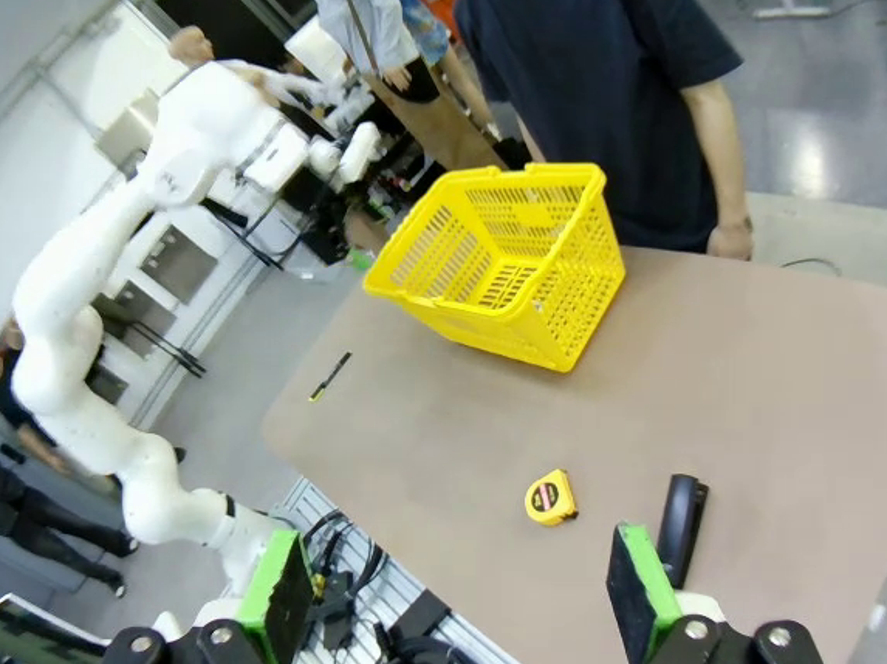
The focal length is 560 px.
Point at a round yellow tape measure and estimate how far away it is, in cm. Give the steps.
Pixel: (550, 502)
Endpoints: (524, 506), (572, 492)
Span in the image = √((572 − 524)² + (506 − 492)²) = 50 px
True span ≈ 6.2 cm
Distance from the camera = focal length × true span ÷ span in the image = 560 × 6.2 ÷ 50 = 69.4 cm
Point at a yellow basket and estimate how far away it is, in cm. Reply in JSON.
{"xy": [505, 260], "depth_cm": 99.7}
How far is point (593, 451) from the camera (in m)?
0.691
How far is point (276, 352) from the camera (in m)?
3.463
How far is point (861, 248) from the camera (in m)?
1.527
